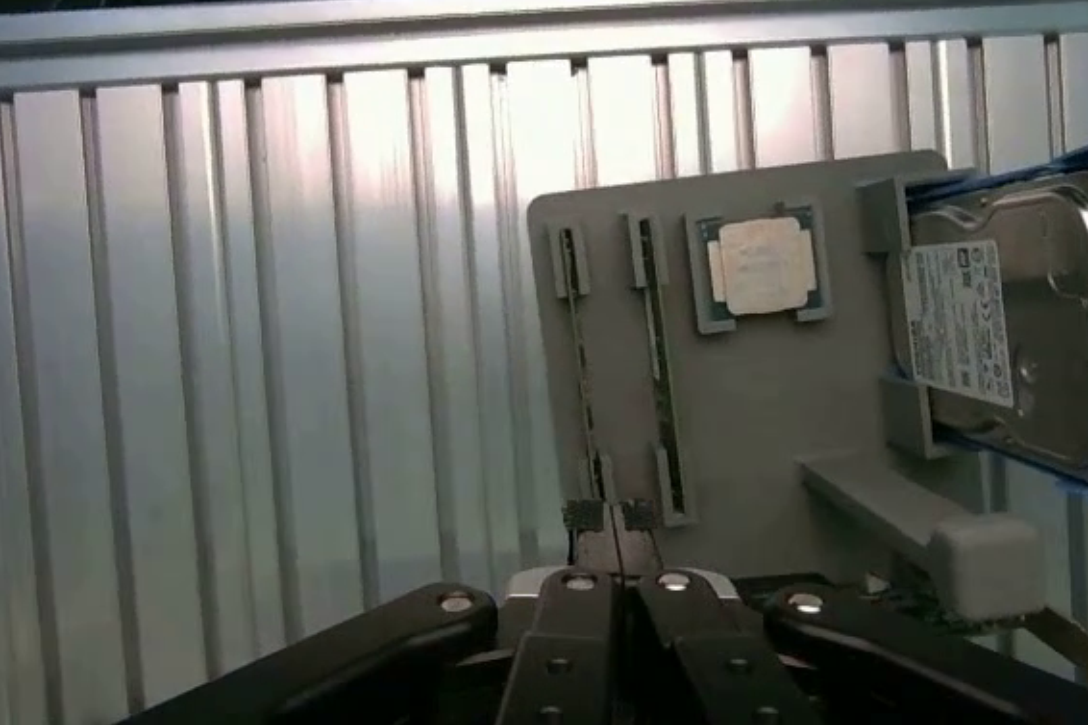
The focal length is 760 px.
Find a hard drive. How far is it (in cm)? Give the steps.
Position in the image: (1038, 345)
Endpoints: (1030, 179), (1037, 463)
Span in the image = √((1037 − 1030)² + (463 − 179)²) = 284 px
Real span ≈ 10.0 cm
Distance = focal length × real span / span in the image = 760 × 10.0 / 284 = 26.8 cm
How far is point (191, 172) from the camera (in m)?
0.363
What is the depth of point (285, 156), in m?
0.364
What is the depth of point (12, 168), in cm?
36.4
